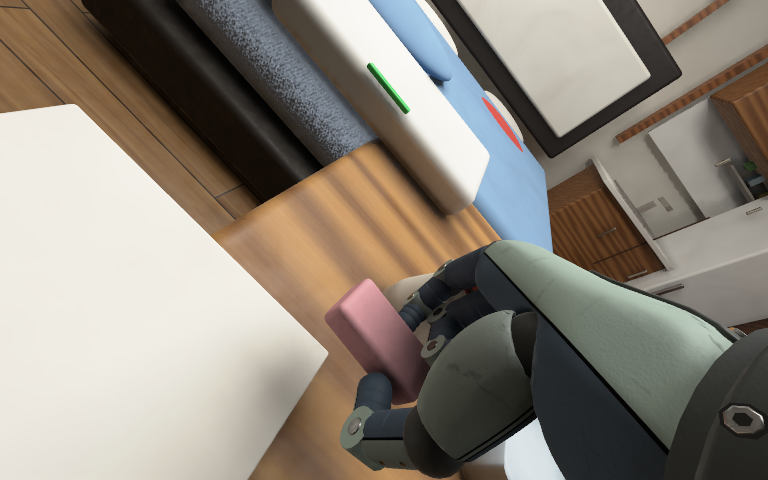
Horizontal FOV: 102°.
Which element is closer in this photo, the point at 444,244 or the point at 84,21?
the point at 444,244

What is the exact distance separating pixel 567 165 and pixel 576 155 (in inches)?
4.24

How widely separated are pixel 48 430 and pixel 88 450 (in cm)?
1.3

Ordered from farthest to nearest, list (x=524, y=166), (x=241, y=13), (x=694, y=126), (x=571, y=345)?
(x=694, y=126)
(x=524, y=166)
(x=241, y=13)
(x=571, y=345)

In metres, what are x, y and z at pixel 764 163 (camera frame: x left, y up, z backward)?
(-2.584, 0.520, -2.130)

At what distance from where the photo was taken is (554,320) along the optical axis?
0.221ft

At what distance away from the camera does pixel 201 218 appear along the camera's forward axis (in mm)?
995

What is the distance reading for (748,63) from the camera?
2096 millimetres

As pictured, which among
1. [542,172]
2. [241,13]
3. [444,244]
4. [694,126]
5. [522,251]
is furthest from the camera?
[694,126]

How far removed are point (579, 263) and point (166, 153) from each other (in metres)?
2.898

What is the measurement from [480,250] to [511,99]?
9.012ft

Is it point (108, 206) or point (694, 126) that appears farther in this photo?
point (694, 126)

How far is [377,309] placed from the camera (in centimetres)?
13.3

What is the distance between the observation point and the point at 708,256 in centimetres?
223.8

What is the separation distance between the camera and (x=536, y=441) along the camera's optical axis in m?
0.274

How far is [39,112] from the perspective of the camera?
0.459 feet

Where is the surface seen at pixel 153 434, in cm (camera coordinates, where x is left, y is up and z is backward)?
(8.5, -7.2, -11.5)

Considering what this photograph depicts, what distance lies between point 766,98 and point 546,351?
10.194 ft

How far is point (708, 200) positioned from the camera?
8.386ft

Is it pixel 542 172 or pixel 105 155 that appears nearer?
pixel 105 155

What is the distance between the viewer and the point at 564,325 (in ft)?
0.211

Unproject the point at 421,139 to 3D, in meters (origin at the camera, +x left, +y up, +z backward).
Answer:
(-0.039, 0.106, -0.329)
